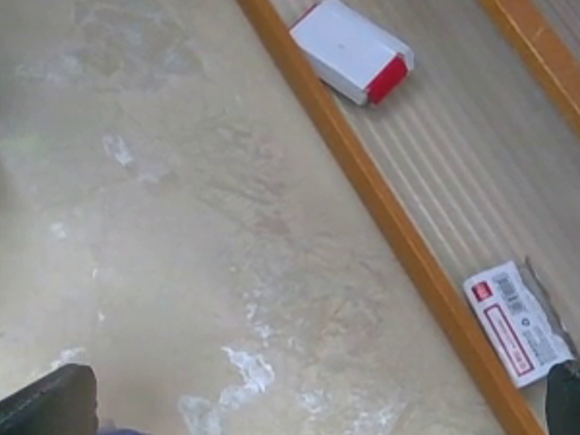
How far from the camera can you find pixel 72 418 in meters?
0.135

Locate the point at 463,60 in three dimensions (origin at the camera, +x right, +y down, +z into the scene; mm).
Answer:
(121, -108, 536)

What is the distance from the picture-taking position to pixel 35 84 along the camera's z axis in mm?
494

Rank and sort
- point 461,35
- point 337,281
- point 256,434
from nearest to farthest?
1. point 256,434
2. point 337,281
3. point 461,35

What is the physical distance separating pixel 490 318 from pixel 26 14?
0.355 meters

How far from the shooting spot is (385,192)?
0.451m

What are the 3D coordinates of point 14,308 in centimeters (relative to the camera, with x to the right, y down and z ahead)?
(-15.2, 5.1, 42.3)

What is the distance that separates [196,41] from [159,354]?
218mm

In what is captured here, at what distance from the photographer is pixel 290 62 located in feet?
1.628

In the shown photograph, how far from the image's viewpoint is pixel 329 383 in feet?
1.378

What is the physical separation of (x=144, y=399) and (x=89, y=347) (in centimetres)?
4.2

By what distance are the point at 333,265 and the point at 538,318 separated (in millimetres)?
123

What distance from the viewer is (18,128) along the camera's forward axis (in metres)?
0.477

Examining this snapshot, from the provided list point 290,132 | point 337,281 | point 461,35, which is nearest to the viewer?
point 337,281

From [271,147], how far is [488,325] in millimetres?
175

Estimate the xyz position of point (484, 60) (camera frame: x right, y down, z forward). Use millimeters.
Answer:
(136, -109, 538)

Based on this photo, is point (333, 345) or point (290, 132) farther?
point (290, 132)

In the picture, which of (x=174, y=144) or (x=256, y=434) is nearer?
(x=256, y=434)

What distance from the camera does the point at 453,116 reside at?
0.513 meters

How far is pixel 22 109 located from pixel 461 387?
31.5 centimetres

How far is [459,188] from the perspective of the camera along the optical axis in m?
0.488

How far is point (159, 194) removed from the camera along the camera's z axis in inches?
18.34

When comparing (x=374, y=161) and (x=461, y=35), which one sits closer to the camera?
(x=374, y=161)
